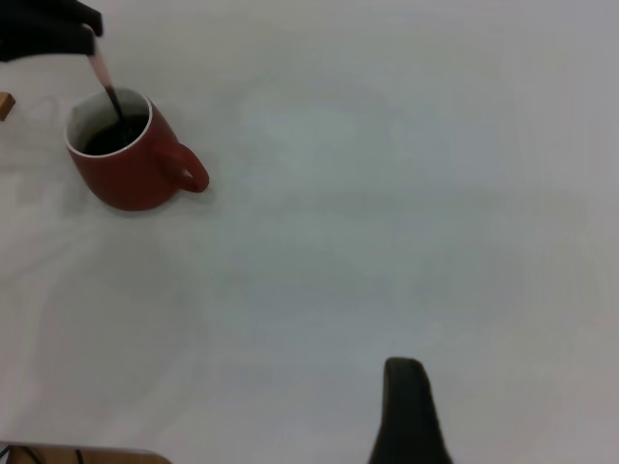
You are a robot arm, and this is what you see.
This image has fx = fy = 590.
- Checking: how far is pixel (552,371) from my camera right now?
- Somewhere near 459mm.
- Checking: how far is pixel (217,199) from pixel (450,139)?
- Roughly 234mm in a straight line.
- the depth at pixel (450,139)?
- I'd estimate 575mm.
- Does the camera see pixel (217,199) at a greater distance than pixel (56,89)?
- no
